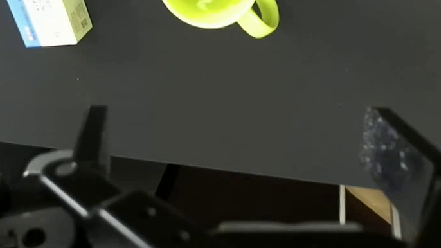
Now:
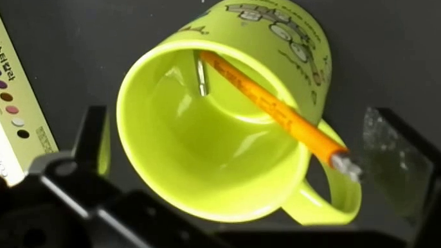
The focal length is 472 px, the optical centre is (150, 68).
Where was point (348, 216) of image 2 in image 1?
[271, 29]
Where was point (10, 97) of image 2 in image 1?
out of view
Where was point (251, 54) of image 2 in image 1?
out of view
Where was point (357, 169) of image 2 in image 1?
out of view
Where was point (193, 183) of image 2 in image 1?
[191, 9]
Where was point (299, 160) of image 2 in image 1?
out of view
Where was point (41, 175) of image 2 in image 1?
on the gripper
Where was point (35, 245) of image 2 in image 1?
on the gripper
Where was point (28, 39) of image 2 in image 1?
out of view
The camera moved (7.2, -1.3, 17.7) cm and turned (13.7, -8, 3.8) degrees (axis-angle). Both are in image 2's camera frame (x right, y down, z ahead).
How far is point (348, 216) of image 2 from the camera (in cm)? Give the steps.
Match in image 1: (271, 29)
Lens distortion: small
Corrected for the turn = (271, 29) rotated by (-13.7, 8, -3.8) degrees = (347, 133)
Parallax in y = 133 − 216 = -83 px
Pixels from centre = 133 − 68 = 65 px
Depth = (focal length × move down − pixels from centre × move ahead) / parallax = (472 × (-1.3) − 65 × 17.7) / (-83) = (-613.6 − 1150.5) / (-83) = -1764.1 / (-83) = 21.3 cm
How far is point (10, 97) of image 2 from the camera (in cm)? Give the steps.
Match in image 1: out of view, so can't triangulate
Estimated depth ≈ 35.0 cm
